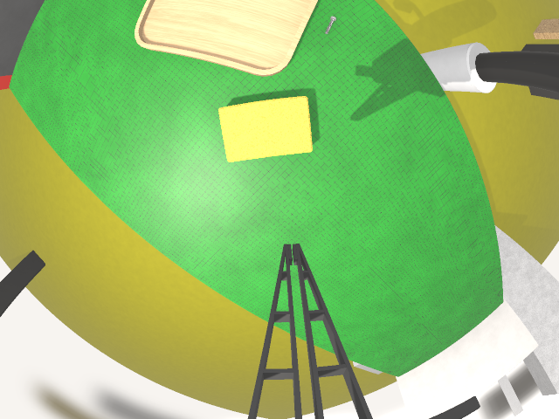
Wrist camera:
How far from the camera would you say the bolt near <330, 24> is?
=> The bolt near <330, 24> sits about 22.2 centimeters away.
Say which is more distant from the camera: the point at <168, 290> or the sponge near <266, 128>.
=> Looks like the point at <168, 290>.
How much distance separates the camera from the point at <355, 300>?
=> Somewhere near 43.9 centimeters.
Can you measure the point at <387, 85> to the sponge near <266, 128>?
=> About 18.4 centimeters.
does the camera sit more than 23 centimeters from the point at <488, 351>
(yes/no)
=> yes
